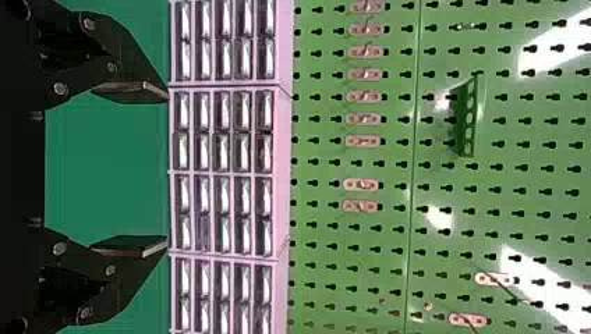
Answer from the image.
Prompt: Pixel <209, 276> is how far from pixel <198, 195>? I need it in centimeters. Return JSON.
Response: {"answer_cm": 16.4}

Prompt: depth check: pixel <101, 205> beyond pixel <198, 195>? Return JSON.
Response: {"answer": false}

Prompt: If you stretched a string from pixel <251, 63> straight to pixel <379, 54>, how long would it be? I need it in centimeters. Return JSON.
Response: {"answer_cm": 29.9}

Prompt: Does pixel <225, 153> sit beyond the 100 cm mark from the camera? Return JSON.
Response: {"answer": false}

